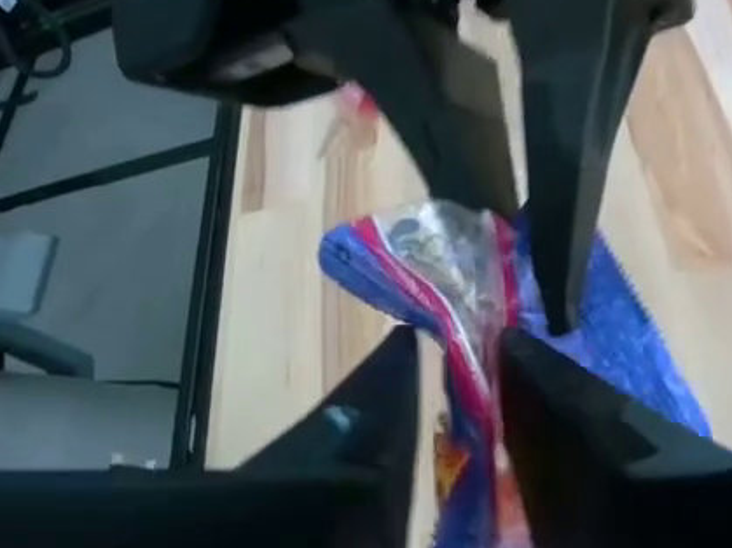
the point at (561, 9) depth estimate (millimetres):
96
the point at (161, 456) z-depth (millimetres):
302
lens-to-point at (259, 32) distance (millimetres):
142
the point at (245, 53) distance from lens (millimetres):
150
Euclidean distance the point at (680, 142) to the point at (573, 372) (millimetres):
225
3D dist the point at (245, 53) to the point at (561, 9) (millimetres):
85
deeper object, the point at (710, 25) vs the point at (573, 372):
point at (710, 25)
